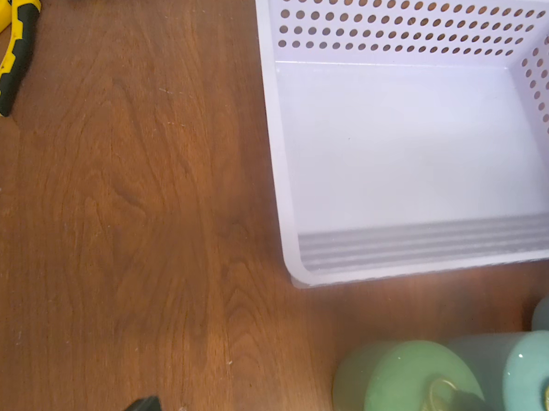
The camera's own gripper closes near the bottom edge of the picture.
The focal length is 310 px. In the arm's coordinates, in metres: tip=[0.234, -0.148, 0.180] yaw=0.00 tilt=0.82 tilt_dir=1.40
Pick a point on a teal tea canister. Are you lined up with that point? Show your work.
Teal tea canister: at (542, 380)
Going straight down, the gripper lands at: (271, 368)
Offset right in the picture: about 0.162 m
Offset up in the picture: about -0.004 m
Picture right, in the arm's axes = (cos(yaw), sin(yaw)) = (cos(0.00), sin(0.00)) = (1.000, 0.000)
Picture up, in the arm's axes = (-sin(yaw), cos(yaw)) = (0.000, 1.000)
Move = offset right * picture right + offset up * picture up = 0.162 * (1.000, 0.000) + (-0.004) * (0.000, 1.000) = (0.162, -0.004) m
New position = tip + move = (0.234, -0.148) + (0.162, -0.004) = (0.396, -0.152) m
Distance to move = sqrt(0.162^2 + (-0.004)^2) = 0.162 m
Lined up (within 0.02 m)? 0.162 >= 0.02, so no
